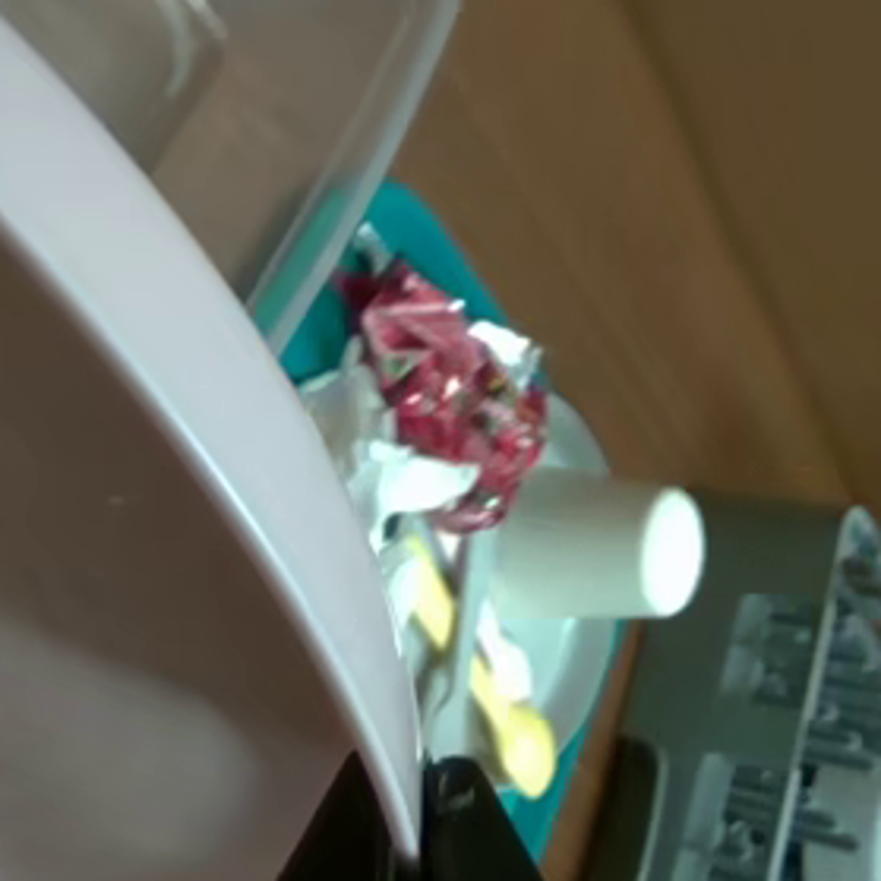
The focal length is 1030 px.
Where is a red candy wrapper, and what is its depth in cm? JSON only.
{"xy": [453, 364], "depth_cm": 41.3}
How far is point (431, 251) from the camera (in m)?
0.446
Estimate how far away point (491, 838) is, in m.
0.073
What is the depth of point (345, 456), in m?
0.328
